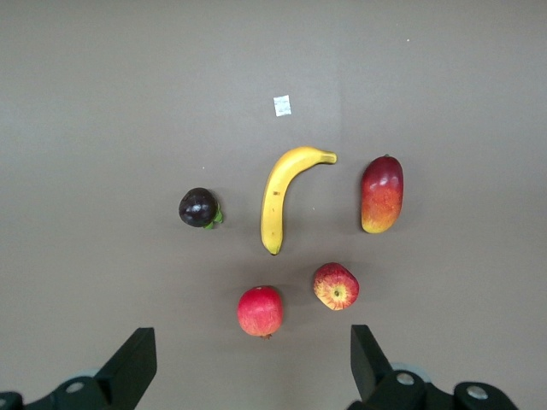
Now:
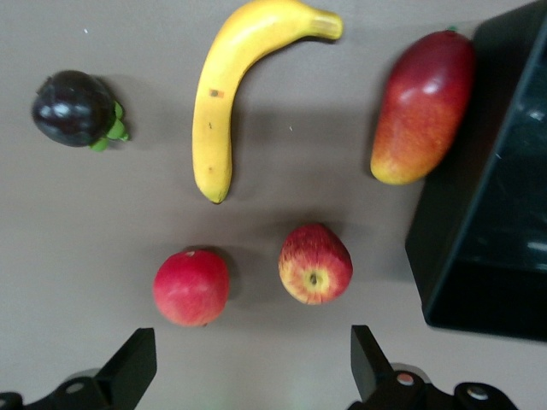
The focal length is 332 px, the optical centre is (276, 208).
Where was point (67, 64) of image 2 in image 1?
[192, 185]
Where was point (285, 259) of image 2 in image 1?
[319, 282]
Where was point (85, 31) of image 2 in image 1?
[203, 168]
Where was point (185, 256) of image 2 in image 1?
[257, 289]
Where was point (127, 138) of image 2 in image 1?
[221, 221]
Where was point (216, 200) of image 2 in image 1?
[274, 252]
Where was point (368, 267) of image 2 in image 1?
[370, 290]
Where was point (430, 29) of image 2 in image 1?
[379, 154]
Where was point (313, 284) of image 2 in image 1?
[337, 295]
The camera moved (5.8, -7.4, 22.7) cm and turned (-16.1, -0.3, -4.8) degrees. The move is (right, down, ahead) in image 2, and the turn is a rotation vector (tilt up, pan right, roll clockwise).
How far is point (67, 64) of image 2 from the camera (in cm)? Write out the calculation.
Match in image 1: (192, 185)
Lens distortion: small
Without the rotation = (192, 185) rotated by (16.1, 0.3, 4.8) degrees = (195, 79)
Disparity in x = 195 − 67 = 128 px
Pixels from centre = 195 − 276 = -81 px
Depth = (focal length × move right − pixels from centre × move ahead) ÷ disparity = (332 × 5.8 − (-81) × 22.7) ÷ 128 = (1925.6 − (-1838.7)) ÷ 128 = 3764.3 ÷ 128 = 29.4 cm
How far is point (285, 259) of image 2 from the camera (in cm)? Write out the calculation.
Match in image 1: (319, 282)
Lens distortion: small
Without the rotation = (319, 282) rotated by (16.1, 0.3, 4.8) degrees = (317, 191)
Disparity in y = 191 − 259 = -68 px
Pixels from centre = 191 − 208 = -17 px
Depth = (focal length × move down − pixels from centre × move ahead) ÷ disparity = (332 × (-7.4) − (-17) × 22.7) ÷ (-68) = (-2456.8 − (-385.9)) ÷ (-68) = -2070.9 ÷ (-68) = 30.5 cm
